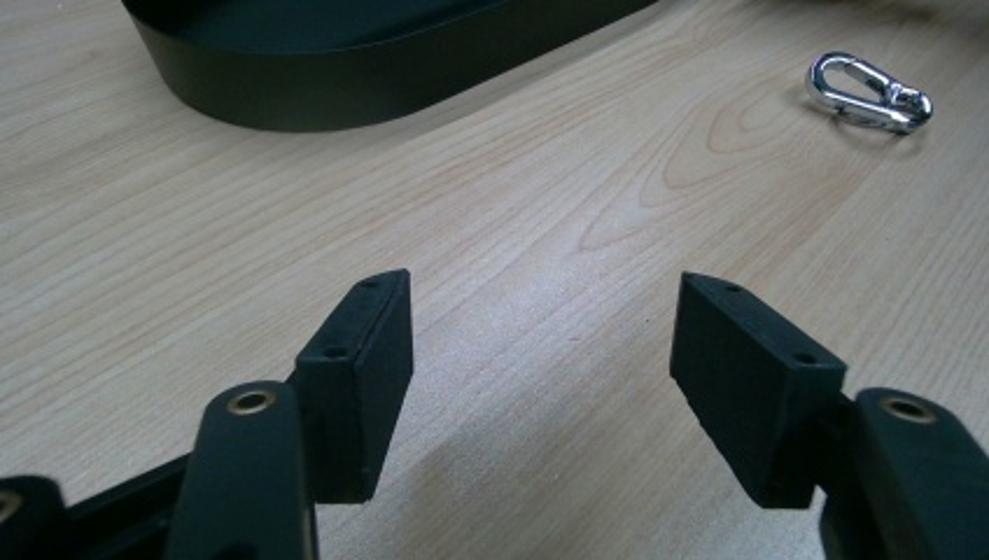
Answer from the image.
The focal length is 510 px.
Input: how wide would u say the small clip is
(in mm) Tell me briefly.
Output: The real-world width of the small clip is close to 23 mm.
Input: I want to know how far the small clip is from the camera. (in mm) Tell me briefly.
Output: The small clip has a depth from the camera of 196 mm.
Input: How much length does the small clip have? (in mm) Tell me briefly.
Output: Measured along its longest side, the small clip is about 45 mm.
